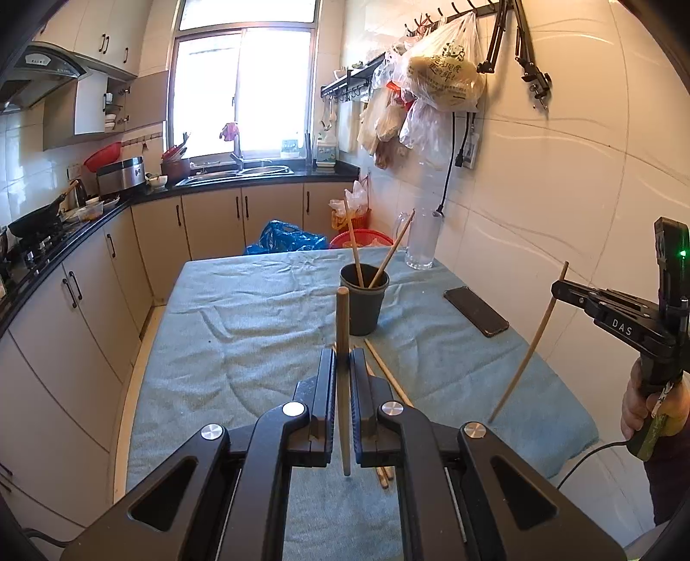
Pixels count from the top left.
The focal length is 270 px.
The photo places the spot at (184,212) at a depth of 51.6 inches.
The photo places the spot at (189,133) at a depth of 53.9 inches.
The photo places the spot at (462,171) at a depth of 29.0 inches.
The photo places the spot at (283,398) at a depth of 13.0 inches.
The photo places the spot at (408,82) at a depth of 23.1 inches.
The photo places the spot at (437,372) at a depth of 15.3 inches.
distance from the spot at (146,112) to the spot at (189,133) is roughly 19.1 inches
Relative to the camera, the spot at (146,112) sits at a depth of 48.1 inches.
